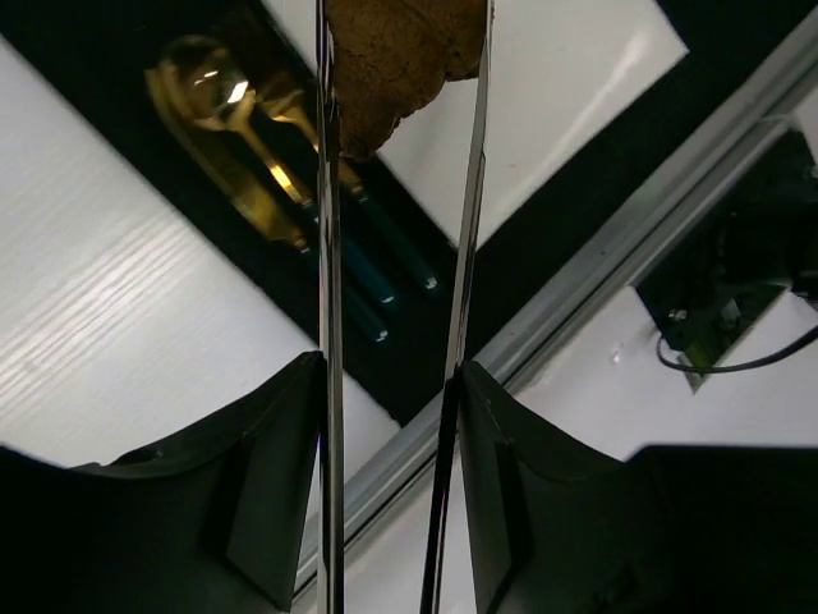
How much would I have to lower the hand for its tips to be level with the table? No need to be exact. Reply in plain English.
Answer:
The drop is 17 centimeters.
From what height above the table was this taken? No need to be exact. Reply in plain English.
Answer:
The camera is at 30 centimeters.
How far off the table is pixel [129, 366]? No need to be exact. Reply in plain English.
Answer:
It's 0 centimeters up.
